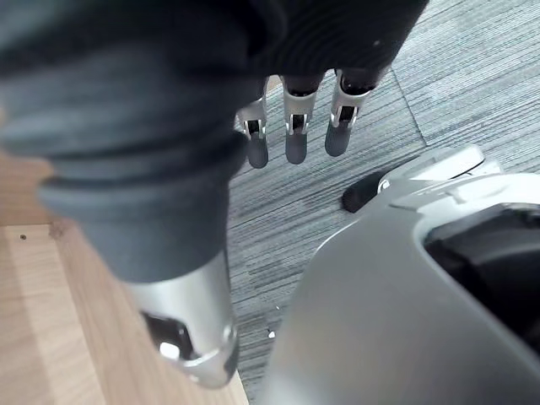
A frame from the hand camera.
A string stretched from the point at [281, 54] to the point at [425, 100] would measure fifty-nine centimetres.
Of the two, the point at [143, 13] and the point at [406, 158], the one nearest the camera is the point at [143, 13].
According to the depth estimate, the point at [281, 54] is seven centimetres from the camera.
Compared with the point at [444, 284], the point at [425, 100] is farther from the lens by forty-five centimetres.
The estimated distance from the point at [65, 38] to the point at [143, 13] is one centimetre.
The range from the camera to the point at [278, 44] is six centimetres.
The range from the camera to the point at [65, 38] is four centimetres.
